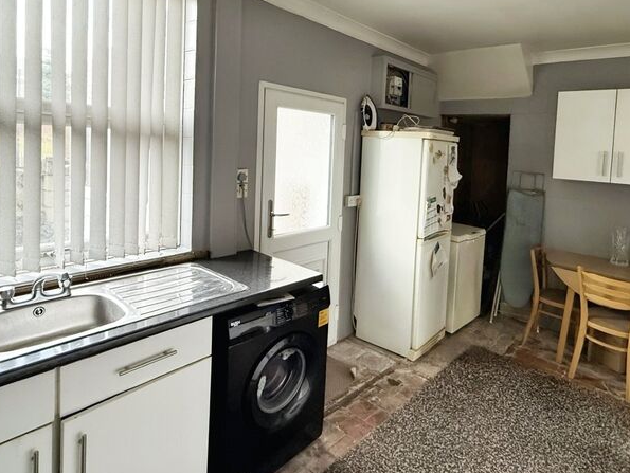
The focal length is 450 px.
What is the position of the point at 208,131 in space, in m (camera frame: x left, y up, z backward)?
(0.55, 0.55, -2.41)

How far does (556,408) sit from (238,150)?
2470 millimetres

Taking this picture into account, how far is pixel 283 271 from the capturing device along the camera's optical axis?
2.30 metres

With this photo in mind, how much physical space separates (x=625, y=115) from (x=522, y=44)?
920 mm

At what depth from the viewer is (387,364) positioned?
127 inches

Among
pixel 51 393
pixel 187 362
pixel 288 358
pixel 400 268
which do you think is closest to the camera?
pixel 51 393

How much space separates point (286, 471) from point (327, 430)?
0.38 meters

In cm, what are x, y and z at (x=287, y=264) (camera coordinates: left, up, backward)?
(14, -15, -248)

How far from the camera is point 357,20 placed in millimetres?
3094

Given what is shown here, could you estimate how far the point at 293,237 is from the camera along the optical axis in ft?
9.98

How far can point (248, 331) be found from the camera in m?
1.86

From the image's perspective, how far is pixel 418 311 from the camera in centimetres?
321

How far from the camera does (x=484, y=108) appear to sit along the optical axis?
13.3 feet

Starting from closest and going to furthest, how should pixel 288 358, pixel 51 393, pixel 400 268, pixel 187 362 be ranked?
pixel 51 393, pixel 187 362, pixel 288 358, pixel 400 268

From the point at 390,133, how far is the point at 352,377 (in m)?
1.74

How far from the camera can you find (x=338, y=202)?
3.32 metres

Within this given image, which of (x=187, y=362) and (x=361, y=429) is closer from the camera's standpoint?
(x=187, y=362)

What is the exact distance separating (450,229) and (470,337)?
99cm

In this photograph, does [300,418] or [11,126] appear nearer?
[11,126]

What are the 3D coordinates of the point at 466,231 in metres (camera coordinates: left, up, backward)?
(-1.33, 0.04, -3.84)

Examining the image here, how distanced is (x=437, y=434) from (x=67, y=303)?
6.37 ft

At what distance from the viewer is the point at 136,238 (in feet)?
7.28

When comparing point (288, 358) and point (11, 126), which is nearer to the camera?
point (11, 126)
